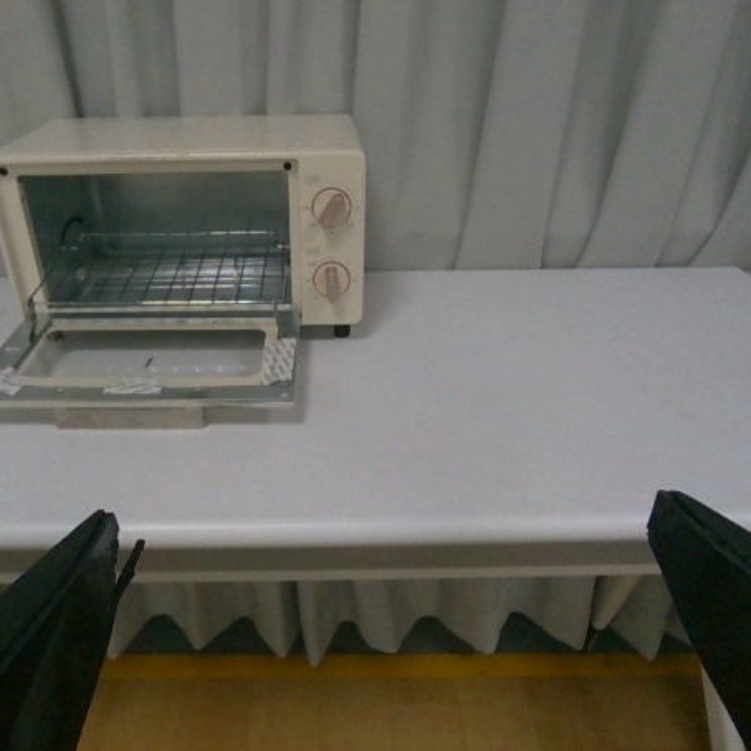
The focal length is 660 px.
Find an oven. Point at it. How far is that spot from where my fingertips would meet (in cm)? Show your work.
Where the fingertips would meet: at (357, 514), depth ≈ 10.0 cm
Oven: at (174, 247), depth ≈ 82.4 cm
Forward = object depth - fingertip depth = 82.4 - 10.0 = 72.4 cm
Right of the fingertips ≈ -17.2 cm
Down from the fingertips ≈ -17.2 cm
Total distance = √(forward² + right² + down²) = √(72.4² + (-17.2)² + (-17.2)²) = 76.4 cm
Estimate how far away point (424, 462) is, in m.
0.528
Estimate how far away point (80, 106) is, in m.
0.739
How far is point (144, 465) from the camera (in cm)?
52.7
